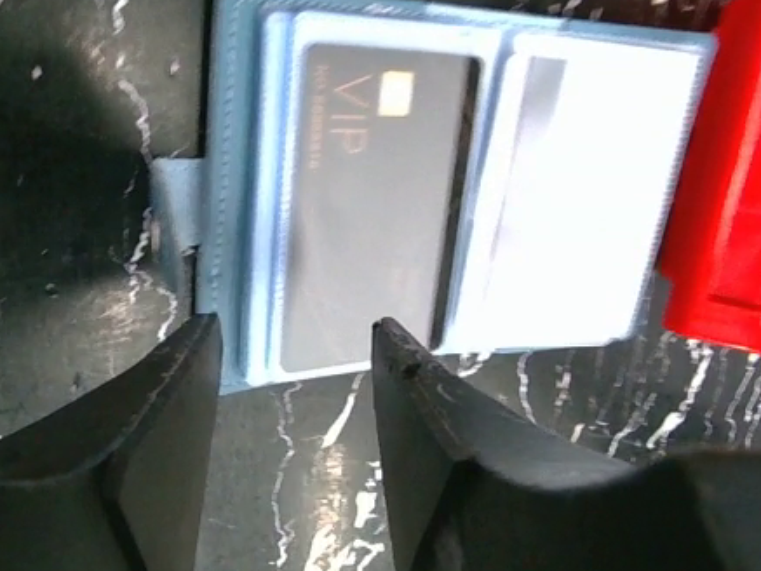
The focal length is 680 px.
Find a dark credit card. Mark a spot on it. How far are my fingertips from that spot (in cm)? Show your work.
Where the fingertips would meet: pixel (293, 329), depth ≈ 14.9 cm
Dark credit card: pixel (387, 114), depth ≈ 17.2 cm
Forward = object depth - fingertip depth = 17.2 - 14.9 = 2.3 cm
Right of the fingertips ≈ 2.3 cm
Down from the fingertips ≈ -5.1 cm
Straight-line distance = sqrt(forward^2 + right^2 + down^2) = sqrt(2.3^2 + 2.3^2 + (-5.1)^2) = 6.0 cm
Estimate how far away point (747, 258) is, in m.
0.217
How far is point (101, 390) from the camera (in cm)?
9.7
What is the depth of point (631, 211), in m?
0.207
